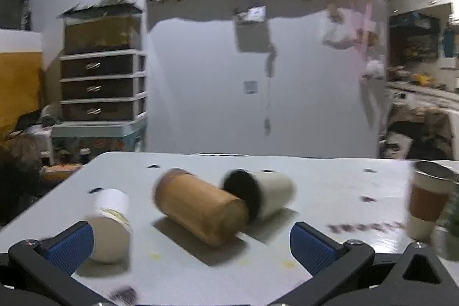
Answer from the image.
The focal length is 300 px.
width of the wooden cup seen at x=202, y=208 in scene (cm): 6
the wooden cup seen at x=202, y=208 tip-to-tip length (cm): 13
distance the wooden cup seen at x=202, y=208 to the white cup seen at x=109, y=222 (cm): 11
